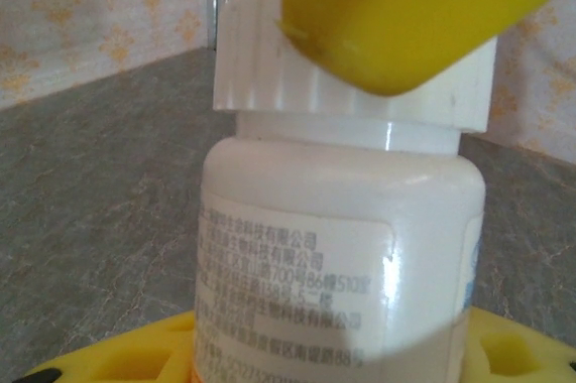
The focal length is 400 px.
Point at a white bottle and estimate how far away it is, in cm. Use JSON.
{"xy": [334, 262], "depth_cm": 5.3}
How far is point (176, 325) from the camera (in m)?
0.08
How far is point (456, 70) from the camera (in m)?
0.06
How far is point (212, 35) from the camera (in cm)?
70.6
